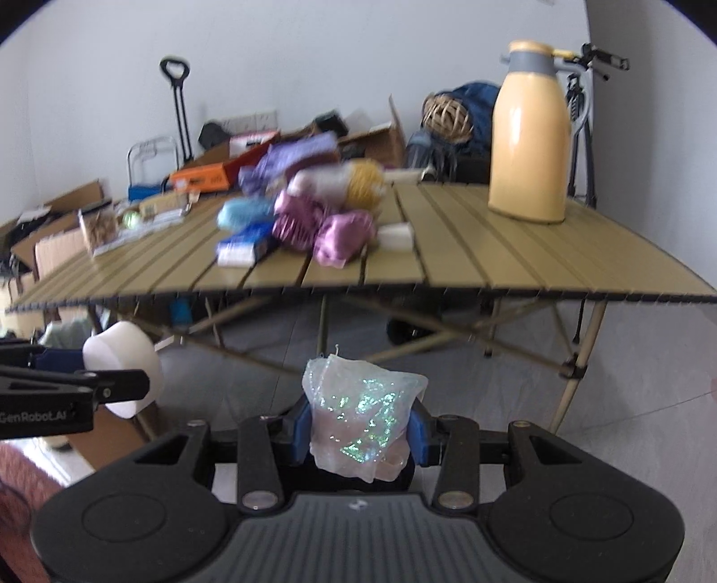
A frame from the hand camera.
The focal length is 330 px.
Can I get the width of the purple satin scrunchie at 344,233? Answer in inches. I'd estimate 1.9 inches.
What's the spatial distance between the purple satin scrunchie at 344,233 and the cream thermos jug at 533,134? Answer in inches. Somewhere around 13.9 inches.
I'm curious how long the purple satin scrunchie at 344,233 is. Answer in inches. Around 2.9 inches long.
